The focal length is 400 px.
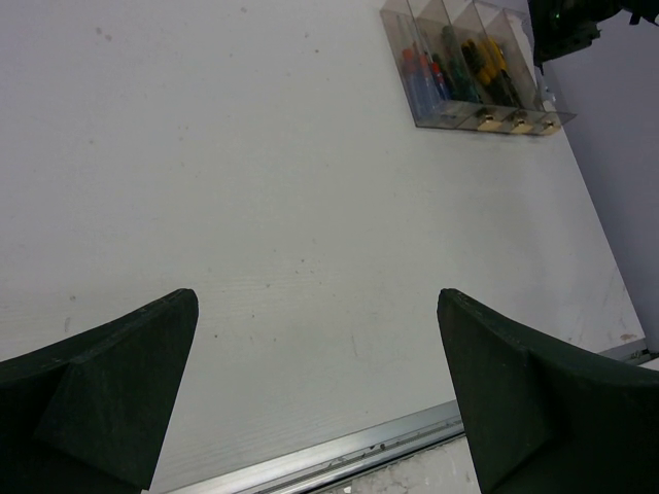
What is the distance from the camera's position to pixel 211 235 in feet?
1.32

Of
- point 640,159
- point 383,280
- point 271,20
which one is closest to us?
point 383,280

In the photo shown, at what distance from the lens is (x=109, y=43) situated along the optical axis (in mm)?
420

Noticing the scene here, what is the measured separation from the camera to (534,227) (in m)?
0.62

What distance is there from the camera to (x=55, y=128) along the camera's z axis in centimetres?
37.1

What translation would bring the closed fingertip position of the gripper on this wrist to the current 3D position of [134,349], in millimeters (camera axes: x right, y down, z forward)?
(-45, 9, -46)

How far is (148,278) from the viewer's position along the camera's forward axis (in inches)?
14.38

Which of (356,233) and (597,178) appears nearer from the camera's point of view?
(356,233)

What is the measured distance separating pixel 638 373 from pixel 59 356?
0.11 meters

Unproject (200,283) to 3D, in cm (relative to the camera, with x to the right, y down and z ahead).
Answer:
(-12.6, 3.0, 38.4)

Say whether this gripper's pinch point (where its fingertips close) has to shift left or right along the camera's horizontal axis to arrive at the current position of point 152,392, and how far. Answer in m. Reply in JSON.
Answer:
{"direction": "left", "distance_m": 0.045}

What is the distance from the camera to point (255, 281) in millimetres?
407

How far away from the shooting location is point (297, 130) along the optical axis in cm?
48.7

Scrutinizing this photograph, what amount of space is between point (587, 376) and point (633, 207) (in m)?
0.86

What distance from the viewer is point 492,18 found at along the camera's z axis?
0.77 metres

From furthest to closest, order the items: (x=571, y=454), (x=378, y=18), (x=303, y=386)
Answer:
(x=378, y=18), (x=303, y=386), (x=571, y=454)

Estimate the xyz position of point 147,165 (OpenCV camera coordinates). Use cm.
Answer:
(-18.3, -8.7, 39.7)

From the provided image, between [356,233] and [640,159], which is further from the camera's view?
[640,159]

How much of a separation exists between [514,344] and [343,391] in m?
0.34

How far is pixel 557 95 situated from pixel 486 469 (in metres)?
0.96

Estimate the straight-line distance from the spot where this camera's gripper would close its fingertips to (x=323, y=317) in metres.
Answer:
0.28

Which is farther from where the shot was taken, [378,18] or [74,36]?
[378,18]

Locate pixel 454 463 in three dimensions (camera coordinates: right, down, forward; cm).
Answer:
(13.4, 23.1, 43.6)

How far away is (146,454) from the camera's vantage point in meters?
0.11

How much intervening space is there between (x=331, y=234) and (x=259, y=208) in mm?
86

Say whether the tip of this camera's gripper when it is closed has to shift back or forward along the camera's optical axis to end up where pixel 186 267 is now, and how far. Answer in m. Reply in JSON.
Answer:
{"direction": "forward", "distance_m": 0.233}

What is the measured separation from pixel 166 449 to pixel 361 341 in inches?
8.33
